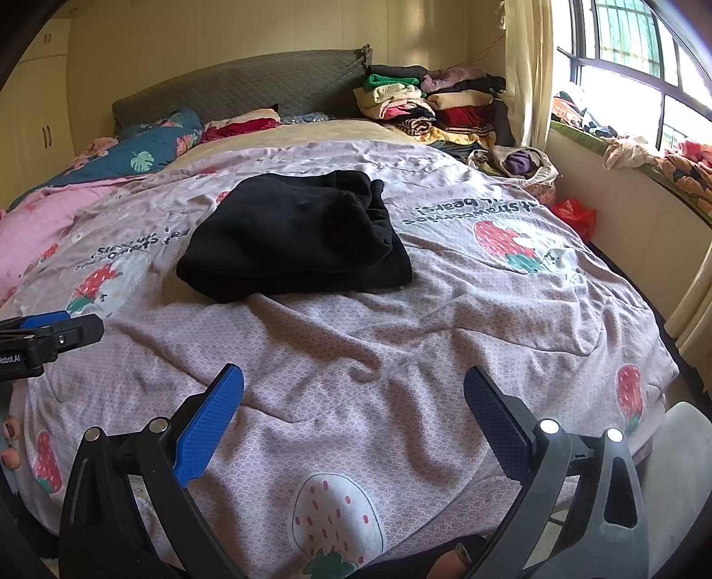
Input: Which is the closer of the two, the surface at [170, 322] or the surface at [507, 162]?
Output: The surface at [170, 322].
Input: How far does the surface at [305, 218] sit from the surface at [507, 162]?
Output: 145.4 cm.
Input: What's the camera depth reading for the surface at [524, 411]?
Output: 6.9 cm.
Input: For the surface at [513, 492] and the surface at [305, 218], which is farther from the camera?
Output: The surface at [305, 218].
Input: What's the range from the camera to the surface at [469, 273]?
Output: 24.5 cm.
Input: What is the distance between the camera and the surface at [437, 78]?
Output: 133.6 cm.
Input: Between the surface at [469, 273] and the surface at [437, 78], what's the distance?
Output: 182.9 cm.
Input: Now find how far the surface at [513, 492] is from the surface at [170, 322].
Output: 28.2 cm.
